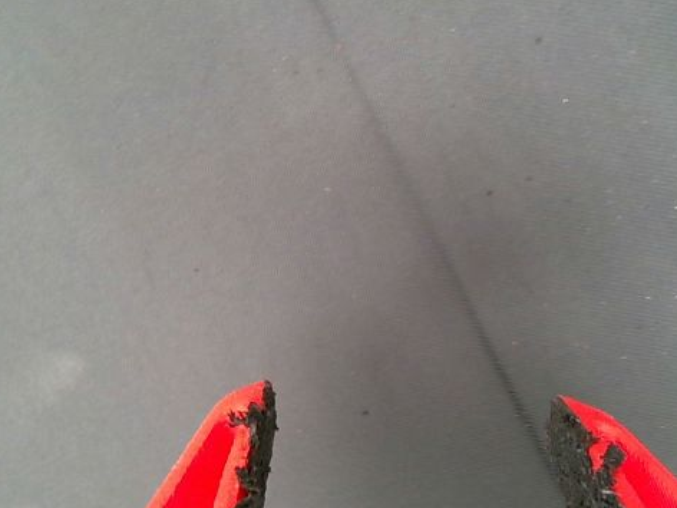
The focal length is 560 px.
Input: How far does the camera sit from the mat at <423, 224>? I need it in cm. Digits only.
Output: 16.4
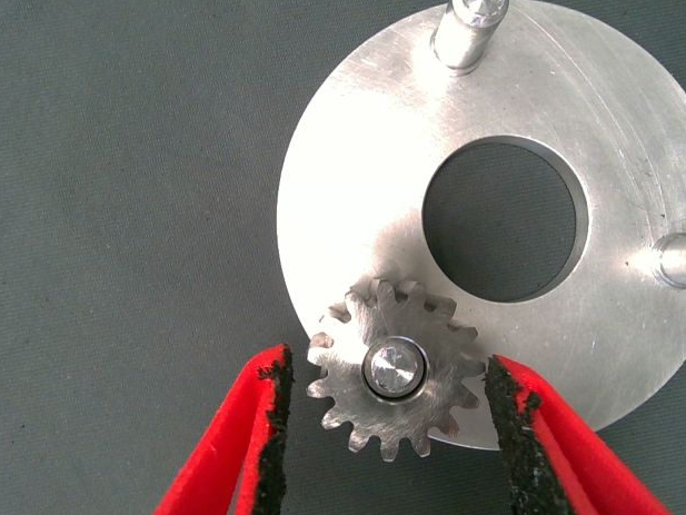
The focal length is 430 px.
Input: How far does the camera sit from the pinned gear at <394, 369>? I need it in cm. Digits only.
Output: 9.3
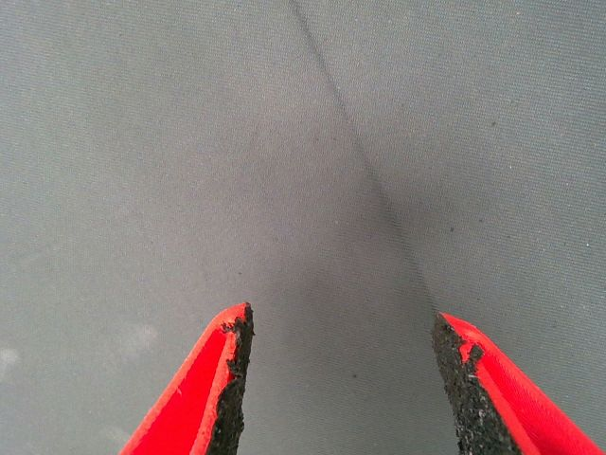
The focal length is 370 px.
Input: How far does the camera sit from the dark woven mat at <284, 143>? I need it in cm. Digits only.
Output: 15.1
